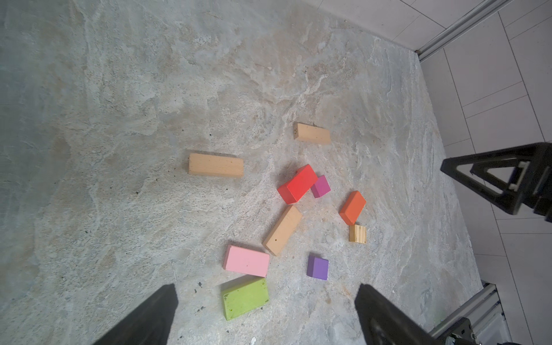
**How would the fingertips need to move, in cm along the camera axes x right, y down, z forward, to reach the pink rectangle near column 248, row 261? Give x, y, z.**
(-2.4, 4.7, 16.6)

